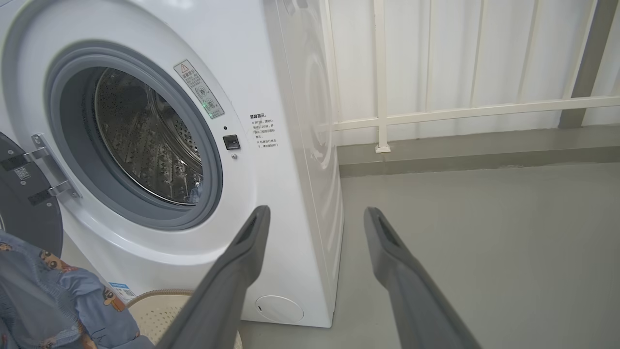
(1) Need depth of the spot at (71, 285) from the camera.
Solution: About 0.277m.
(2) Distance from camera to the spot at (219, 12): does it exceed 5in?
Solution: Yes
